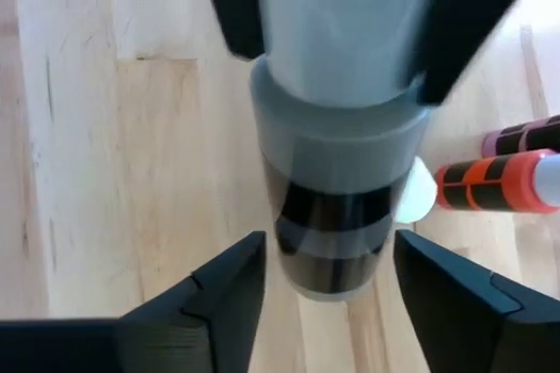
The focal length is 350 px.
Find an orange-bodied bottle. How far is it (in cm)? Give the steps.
Location: (536, 181)
Opposite edges: (527, 151), (527, 211)
Size in pixels = 211 - 151 = 60 px
Real size: about 3.1 cm
Distance from the camera = focal length * real size / size in pixels = 350 * 3.1 / 60 = 18.1 cm
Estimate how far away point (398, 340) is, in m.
0.23
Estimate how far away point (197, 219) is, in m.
0.20
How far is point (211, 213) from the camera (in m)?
0.21
